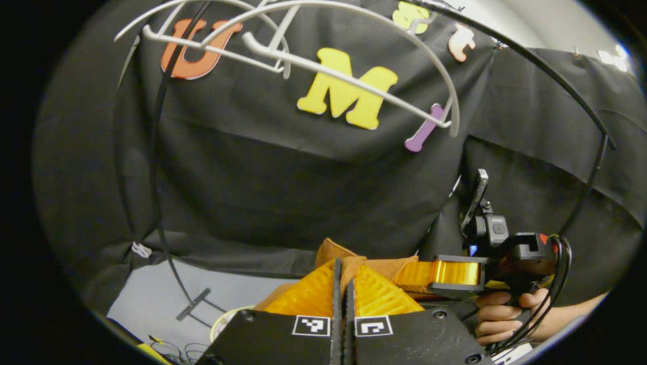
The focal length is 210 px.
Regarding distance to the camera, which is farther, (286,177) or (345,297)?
(286,177)

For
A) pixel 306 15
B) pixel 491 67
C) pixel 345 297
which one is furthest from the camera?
pixel 491 67

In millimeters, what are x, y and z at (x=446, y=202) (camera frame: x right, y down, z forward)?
(651, 132, 977)

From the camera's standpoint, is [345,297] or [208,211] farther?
[208,211]

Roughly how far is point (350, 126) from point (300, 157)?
0.743 ft

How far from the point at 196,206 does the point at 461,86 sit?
1.347 meters

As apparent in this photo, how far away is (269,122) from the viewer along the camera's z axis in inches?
27.05

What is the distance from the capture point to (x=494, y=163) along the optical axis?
0.675 m

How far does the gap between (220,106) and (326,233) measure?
78.7 cm

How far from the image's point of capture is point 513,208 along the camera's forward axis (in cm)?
56.1

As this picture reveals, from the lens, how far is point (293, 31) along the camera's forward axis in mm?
546

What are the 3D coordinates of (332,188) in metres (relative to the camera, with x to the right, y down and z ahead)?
(0.038, 0.030, 0.877)

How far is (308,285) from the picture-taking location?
109 millimetres

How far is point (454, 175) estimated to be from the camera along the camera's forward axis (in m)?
0.910

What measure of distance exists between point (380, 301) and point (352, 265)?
0.039m

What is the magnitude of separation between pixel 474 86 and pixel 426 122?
1.266 ft

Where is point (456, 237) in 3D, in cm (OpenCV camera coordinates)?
(64.3, 31.9, 84.7)

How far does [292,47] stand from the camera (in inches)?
22.66

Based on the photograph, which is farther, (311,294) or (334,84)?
(334,84)

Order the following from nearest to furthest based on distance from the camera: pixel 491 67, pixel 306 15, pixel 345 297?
pixel 345 297, pixel 306 15, pixel 491 67

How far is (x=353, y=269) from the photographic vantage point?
0.125 meters

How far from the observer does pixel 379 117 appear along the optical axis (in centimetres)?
74.9

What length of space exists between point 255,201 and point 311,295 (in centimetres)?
78.5
